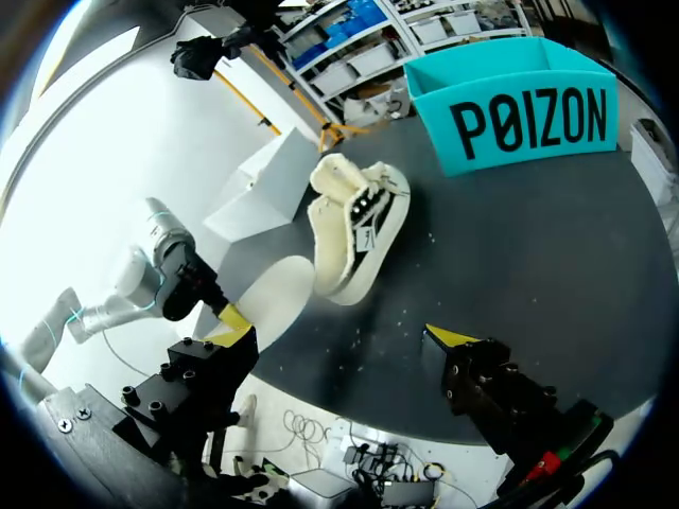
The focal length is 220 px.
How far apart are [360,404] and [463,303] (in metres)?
0.179

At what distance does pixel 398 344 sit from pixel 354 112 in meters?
2.607

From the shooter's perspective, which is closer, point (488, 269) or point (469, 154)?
point (488, 269)

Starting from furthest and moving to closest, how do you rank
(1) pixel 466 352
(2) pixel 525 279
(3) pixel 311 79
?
(3) pixel 311 79
(2) pixel 525 279
(1) pixel 466 352

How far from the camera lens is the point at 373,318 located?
0.972ft

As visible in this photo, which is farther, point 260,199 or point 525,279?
point 260,199

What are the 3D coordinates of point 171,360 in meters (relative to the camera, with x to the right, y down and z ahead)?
(-0.067, 0.043, 0.062)

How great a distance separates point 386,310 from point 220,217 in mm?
589

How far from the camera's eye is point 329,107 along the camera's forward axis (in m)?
2.153

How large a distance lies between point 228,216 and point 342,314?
19.31 inches

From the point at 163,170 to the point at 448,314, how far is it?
71.93 inches

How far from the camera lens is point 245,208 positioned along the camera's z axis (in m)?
0.557

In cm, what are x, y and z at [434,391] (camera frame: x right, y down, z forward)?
(10.4, 15.6, 19.9)

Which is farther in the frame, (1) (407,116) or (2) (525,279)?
(1) (407,116)

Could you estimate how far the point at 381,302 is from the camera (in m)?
0.303

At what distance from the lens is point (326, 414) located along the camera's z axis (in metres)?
0.953

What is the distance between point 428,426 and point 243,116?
92.18 inches

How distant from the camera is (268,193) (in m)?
0.524

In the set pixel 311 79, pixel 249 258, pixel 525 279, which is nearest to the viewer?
pixel 525 279

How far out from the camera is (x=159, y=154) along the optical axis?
113.2cm

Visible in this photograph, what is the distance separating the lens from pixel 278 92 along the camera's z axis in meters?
1.780

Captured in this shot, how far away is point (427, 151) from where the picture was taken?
0.410 metres

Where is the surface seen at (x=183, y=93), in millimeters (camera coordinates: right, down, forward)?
(-1353, -1356, 1191)
